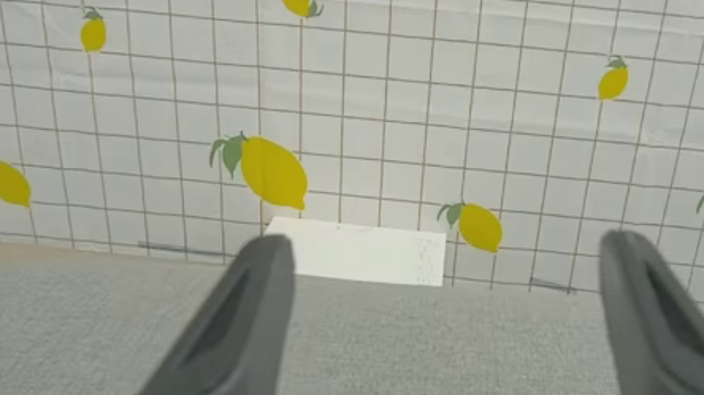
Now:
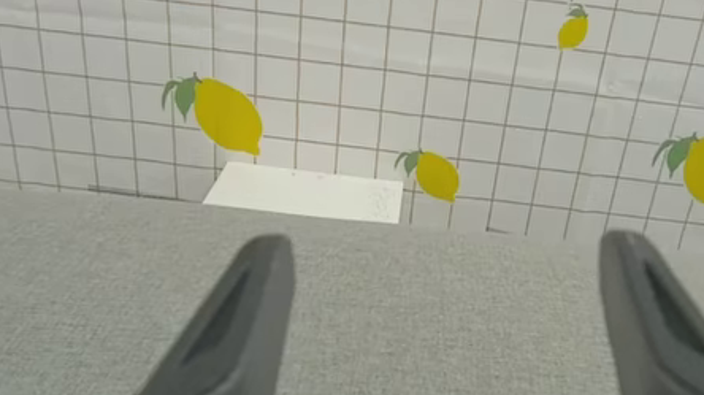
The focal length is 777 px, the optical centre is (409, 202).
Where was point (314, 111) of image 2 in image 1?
[358, 166]
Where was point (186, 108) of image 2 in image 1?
[233, 166]
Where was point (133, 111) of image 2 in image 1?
[183, 170]
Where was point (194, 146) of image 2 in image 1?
[241, 203]
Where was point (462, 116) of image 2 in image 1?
[504, 168]
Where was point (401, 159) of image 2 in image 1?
[444, 211]
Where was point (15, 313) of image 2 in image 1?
[83, 389]
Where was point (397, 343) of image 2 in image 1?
out of view
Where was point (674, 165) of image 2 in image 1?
out of view
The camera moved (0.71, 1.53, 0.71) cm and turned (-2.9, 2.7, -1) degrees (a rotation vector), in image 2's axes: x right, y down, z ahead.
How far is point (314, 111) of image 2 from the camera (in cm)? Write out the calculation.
In image 1: (358, 166)
Lens distortion: small
With the camera's turn undone = (358, 166) rotated by (2.9, -2.7, 1) degrees = (322, 125)
Shift in y = 125 - 111 = 14 px
Pixels from centre = 125 - 202 = -77 px
Depth = (focal length × move down - pixels from centre × move ahead) / shift = (777 × 1.53 - (-77) × 0.71) / 14 = (1188.81 - (-54.67)) / 14 = 1243.48 / 14 = 88.8 cm
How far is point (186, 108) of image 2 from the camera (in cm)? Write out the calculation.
In image 1: (233, 166)
Lens distortion: small
With the camera's turn undone = (233, 166) rotated by (2.9, -2.7, 1) degrees = (194, 122)
Shift in y = 122 - 108 = 14 px
Pixels from centre = 122 - 202 = -80 px
Depth = (focal length × move down - pixels from centre × move ahead) / shift = (777 × 1.53 - (-80) × 0.71) / 14 = (1188.81 - (-56.8)) / 14 = 1245.61 / 14 = 89.0 cm
